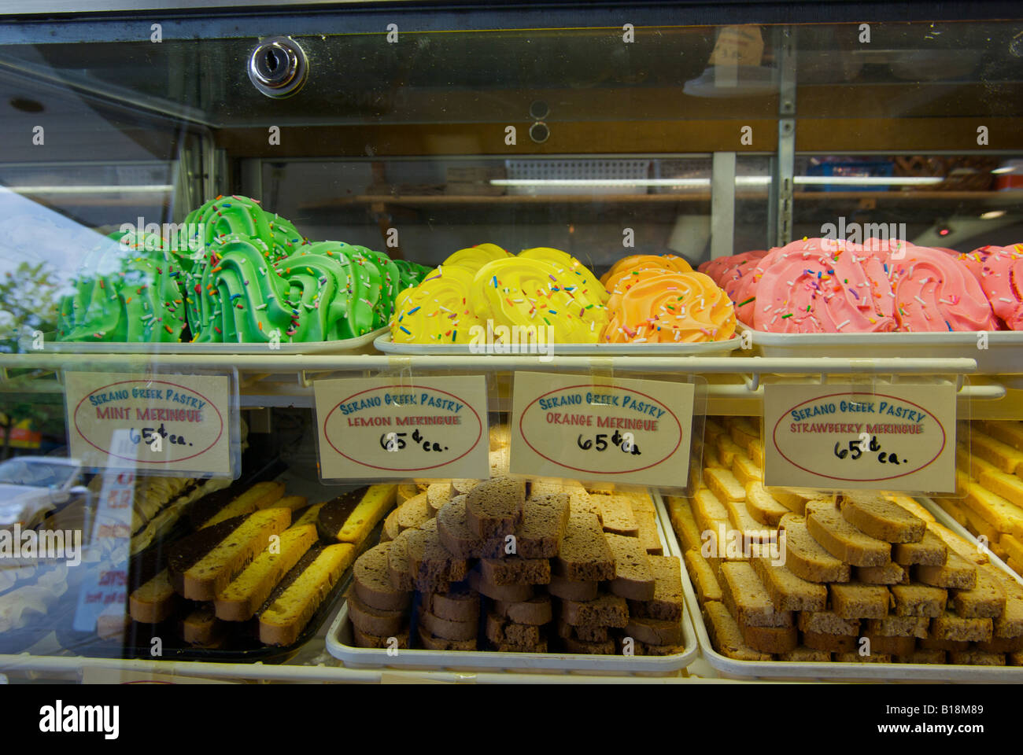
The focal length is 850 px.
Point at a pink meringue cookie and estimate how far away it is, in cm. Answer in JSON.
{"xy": [822, 289], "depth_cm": 57.0}
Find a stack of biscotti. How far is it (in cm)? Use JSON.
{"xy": [533, 571], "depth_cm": 62.5}
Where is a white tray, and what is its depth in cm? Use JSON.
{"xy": [511, 660], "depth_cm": 60.8}
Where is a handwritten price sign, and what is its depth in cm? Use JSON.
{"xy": [860, 437], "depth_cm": 53.4}
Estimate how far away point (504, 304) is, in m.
0.572
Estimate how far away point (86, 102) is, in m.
0.659
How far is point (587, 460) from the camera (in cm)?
54.4
